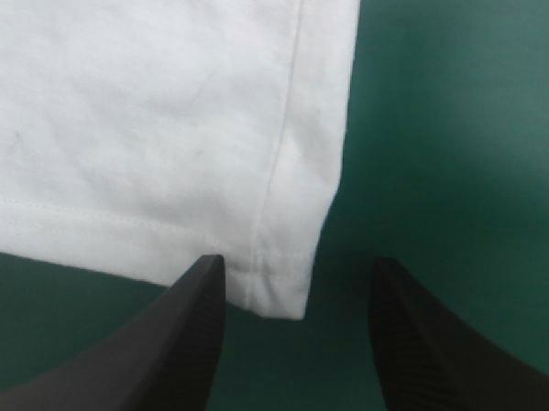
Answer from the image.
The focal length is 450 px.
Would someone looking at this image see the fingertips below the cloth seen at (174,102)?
yes
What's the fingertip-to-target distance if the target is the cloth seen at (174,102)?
roughly 0.060 meters
